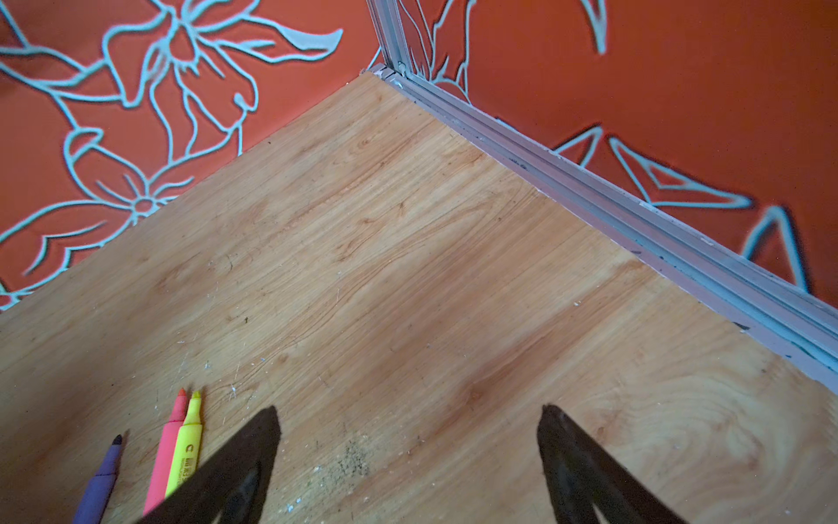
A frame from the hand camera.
Pushing the yellow pen at pixel column 184, row 459 from its right side in the image, would it travel toward the edge or the middle of the photo? -> the edge
Would a gripper nudging the yellow pen at pixel column 184, row 459 straight to the image's vertical midline push it right or left? -> right
Drag the pink pen at pixel column 179, row 410 horizontally toward the nearest side edge of the frame. Which of its sides is at the front, right or left? -> left
